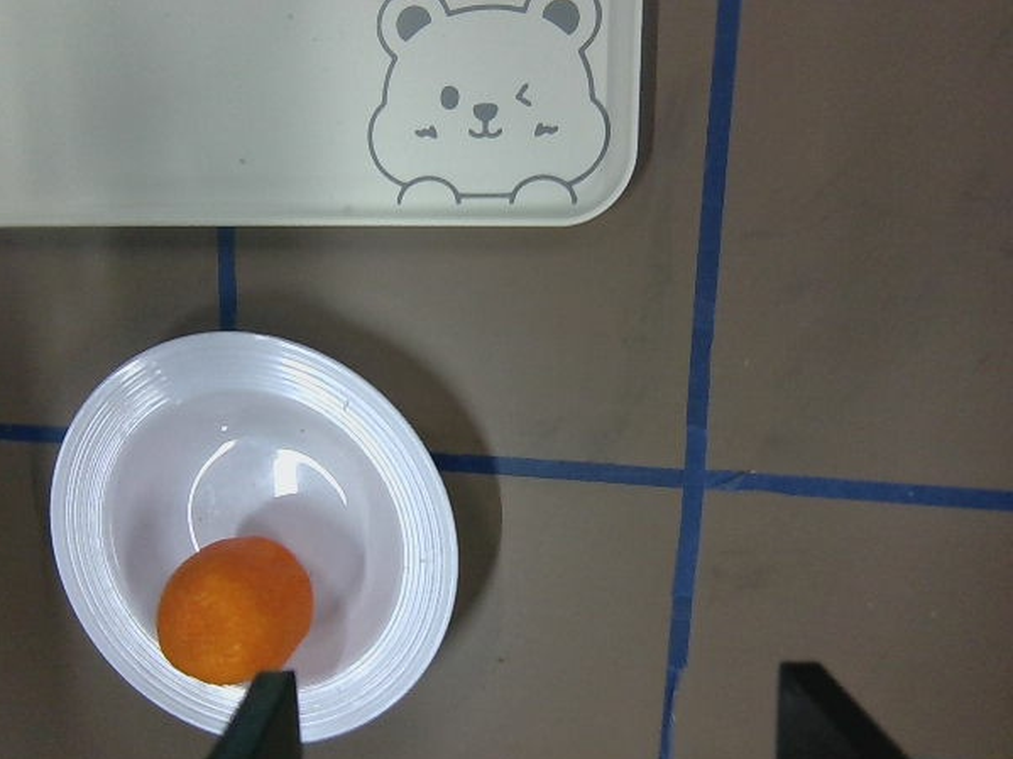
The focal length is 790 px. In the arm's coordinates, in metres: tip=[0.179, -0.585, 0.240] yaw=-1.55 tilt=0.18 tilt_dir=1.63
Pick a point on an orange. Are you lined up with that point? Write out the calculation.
Orange: pixel (237, 604)
Spot straight below the gripper: (585, 458)
Error right in the picture ≈ -0.156 m
Error up in the picture ≈ -0.055 m
Picture right, in the arm's axes = (cos(yaw), sin(yaw)) = (cos(-1.55), sin(-1.55)) = (0.021, -1.000)
Picture up, in the arm's axes = (-sin(yaw), cos(yaw)) = (1.000, 0.021)
Move = error right × picture right + error up × picture up = -0.156 × (0.021, -1.000) + (-0.055) × (1.000, 0.021) = (-0.058, 0.155) m
New position = tip + move = (0.179, -0.585) + (-0.058, 0.155) = (0.121, -0.430) m
Distance to move = √((-0.058)² + 0.155²) = 0.165 m
Lined up (within 0.02 m)? 0.165 ≥ 0.02, so no
